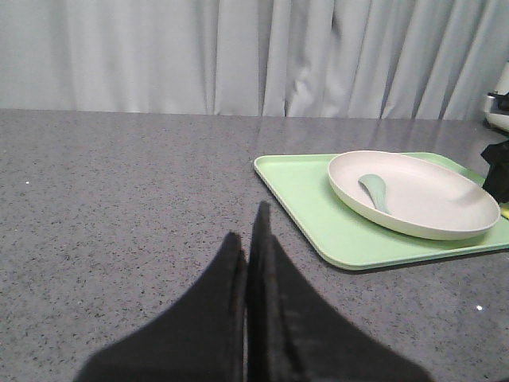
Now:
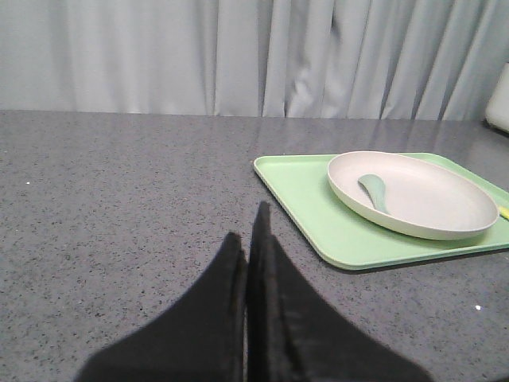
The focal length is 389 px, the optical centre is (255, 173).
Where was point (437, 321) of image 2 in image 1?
[439, 321]
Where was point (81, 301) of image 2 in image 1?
[81, 301]
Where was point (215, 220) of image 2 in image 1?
[216, 219]
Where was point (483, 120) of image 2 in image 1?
[484, 120]
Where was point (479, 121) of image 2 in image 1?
[480, 121]
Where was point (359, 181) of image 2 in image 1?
[359, 180]
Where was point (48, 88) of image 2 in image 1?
[48, 87]
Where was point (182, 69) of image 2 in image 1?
[182, 68]
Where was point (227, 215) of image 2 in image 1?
[227, 215]
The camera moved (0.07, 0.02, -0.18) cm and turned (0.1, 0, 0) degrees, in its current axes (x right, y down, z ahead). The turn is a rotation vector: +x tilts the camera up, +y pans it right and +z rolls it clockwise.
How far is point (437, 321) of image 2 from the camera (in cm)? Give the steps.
In image 1: (439, 321)
Lens distortion: small
With the camera's turn undone = (439, 321) rotated by (-0.1, 0, 0) degrees = (439, 322)
Parallax in x = 439 - 437 = 2 px, too small to triangulate
Depth by eye ~ 35.5 cm
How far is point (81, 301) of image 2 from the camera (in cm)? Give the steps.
In image 1: (81, 301)
Lens distortion: small
With the camera's turn undone = (81, 301) rotated by (-0.1, 0, 0) degrees = (81, 302)
Parallax in y = 302 - 301 = 1 px, too small to triangulate
Depth by eye ~ 32.3 cm
